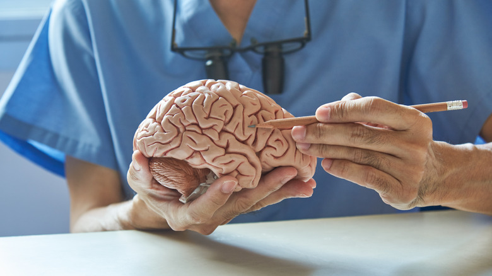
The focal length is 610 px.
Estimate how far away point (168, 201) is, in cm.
53.9
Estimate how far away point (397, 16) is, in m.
0.73
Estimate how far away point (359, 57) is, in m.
0.74
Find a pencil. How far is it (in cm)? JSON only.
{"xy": [312, 119], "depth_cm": 48.1}
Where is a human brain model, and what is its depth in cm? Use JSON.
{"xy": [216, 137], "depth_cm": 49.6}
